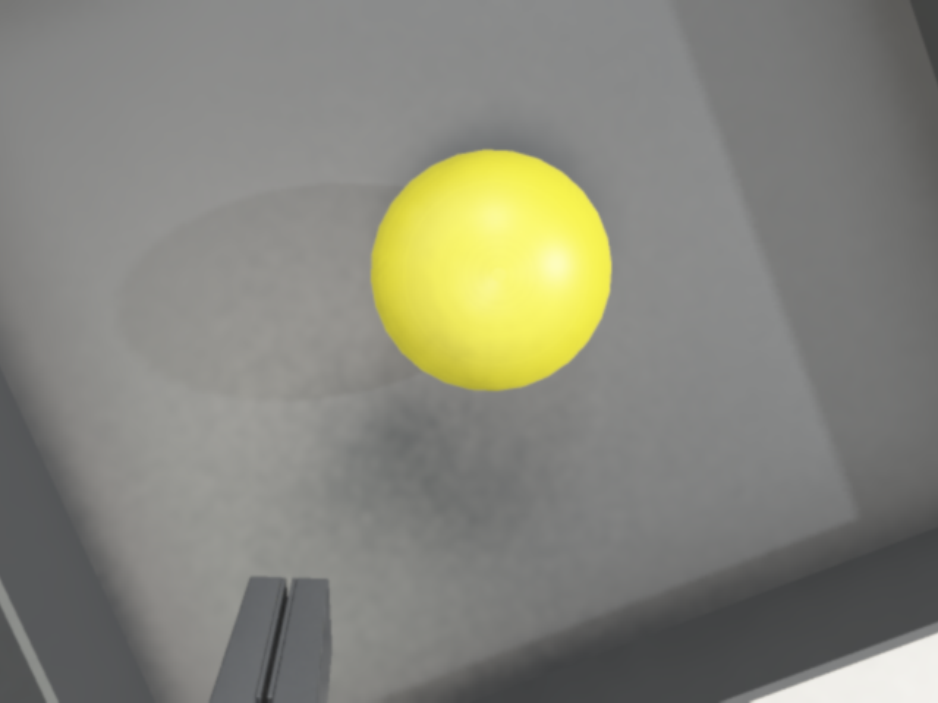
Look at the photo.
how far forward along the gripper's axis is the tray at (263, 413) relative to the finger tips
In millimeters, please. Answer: 99 millimetres
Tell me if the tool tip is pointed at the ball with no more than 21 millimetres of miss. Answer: no
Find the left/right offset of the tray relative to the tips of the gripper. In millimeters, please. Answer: left by 26 millimetres
